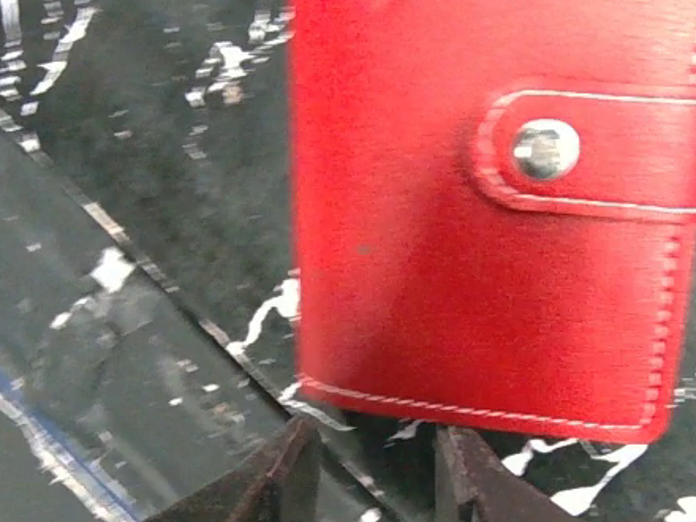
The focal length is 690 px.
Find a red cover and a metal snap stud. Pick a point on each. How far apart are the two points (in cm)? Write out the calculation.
Red cover: at (494, 280), depth ≈ 12.4 cm
Metal snap stud: at (544, 152), depth ≈ 11.3 cm
Difference in the image plane ≈ 2.1 cm
Depth difference = 12.4 − 11.3 = 1.1 cm
Total distance = √(difference in the image plane² + depth difference²) = √(2.1² + 1.1²) = 2.4 cm
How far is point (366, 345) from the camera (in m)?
0.136
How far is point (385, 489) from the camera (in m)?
0.171
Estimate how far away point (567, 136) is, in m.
0.112
